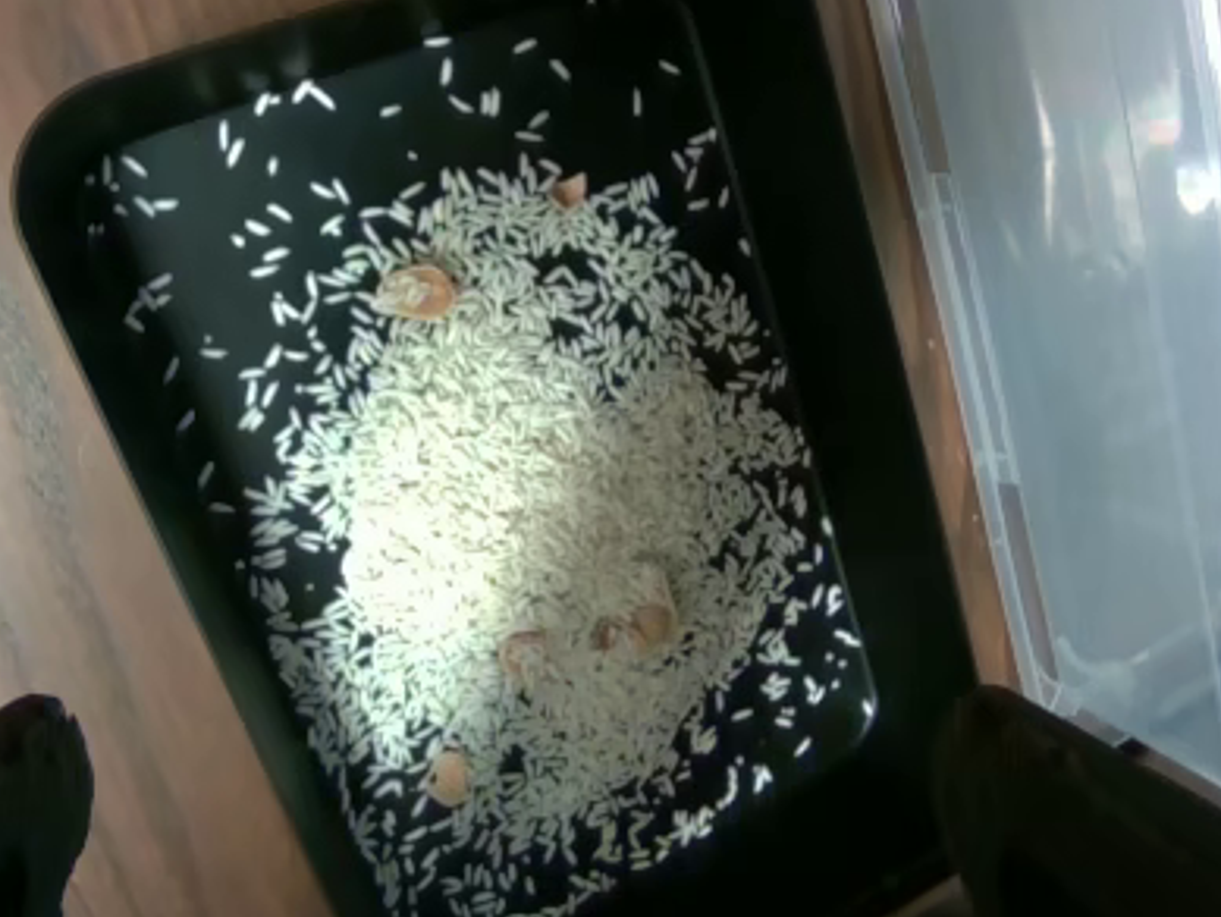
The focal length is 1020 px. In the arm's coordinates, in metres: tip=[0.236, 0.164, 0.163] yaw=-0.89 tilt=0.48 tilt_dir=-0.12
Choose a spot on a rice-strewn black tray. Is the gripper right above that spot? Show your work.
Rice-strewn black tray: at (660, 4)
Going straight down, the gripper lands at: (260, 429)
Offset right in the image ≈ 0.108 m
Offset up in the image ≈ 0.113 m
Image right, in the arm's axes = (cos(yaw), sin(yaw)) = (cos(-0.89), sin(-0.89)) = (0.629, -0.777)
Image up, in the arm's axes = (-sin(yaw), cos(yaw)) = (0.777, 0.629)
Move = offset right × image right + offset up × image up = 0.108 × (0.629, -0.777) + 0.113 × (0.777, 0.629) = (0.156, -0.013) m
Goal = tip + move = (0.236, 0.164) + (0.156, -0.013) = (0.392, 0.151) m
Distance to move = √(0.156² + (-0.013)²) = 0.157 m
Lined up (within 0.02 m)? 0.157 ≥ 0.02, so no
